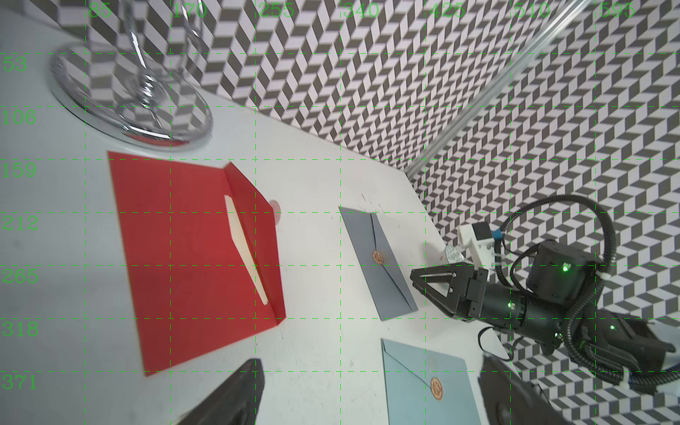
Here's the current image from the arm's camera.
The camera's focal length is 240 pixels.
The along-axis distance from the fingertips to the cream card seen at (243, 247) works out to 199 millimetres.
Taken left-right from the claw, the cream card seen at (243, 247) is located 150 millimetres to the left.
